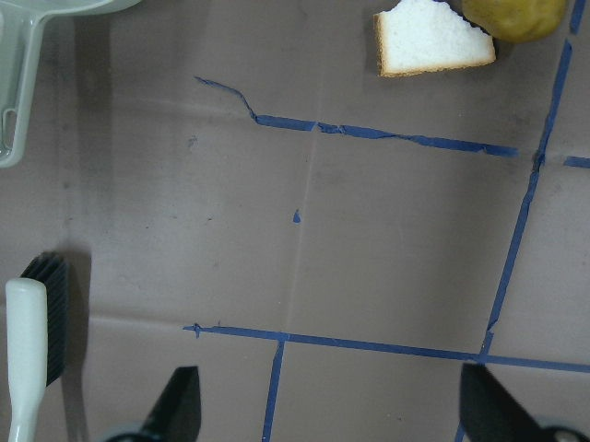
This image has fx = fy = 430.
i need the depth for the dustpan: 0.352 m
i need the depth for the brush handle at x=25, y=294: 0.412 m
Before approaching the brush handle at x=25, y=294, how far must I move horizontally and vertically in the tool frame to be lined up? left: 0.274 m, down: 0.041 m
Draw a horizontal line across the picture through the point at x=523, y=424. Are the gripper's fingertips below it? no
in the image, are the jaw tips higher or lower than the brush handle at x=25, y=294 lower
